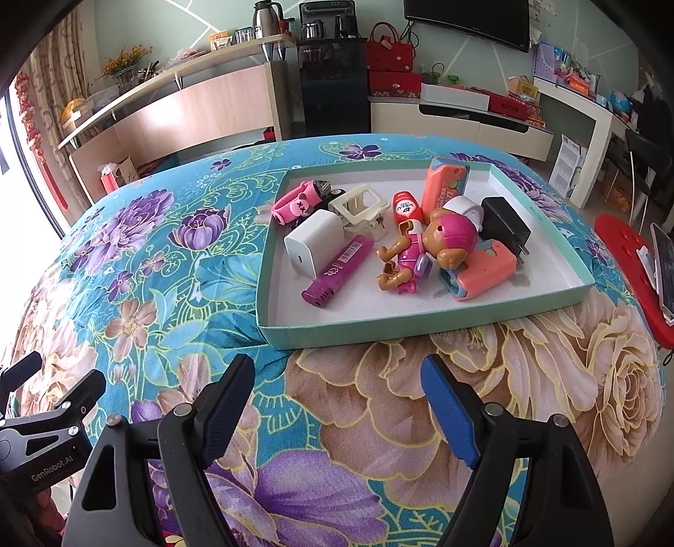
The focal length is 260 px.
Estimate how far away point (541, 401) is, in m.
0.125
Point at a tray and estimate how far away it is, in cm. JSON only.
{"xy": [553, 278], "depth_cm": 18.9}
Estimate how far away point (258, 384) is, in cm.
16.0
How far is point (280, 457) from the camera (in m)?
0.128
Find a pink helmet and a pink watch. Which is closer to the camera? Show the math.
Pink helmet: at (459, 232), depth ≈ 16.0 cm
Pink watch: at (298, 204), depth ≈ 20.8 cm
Comparison: 16.0 < 20.8
Closer: pink helmet
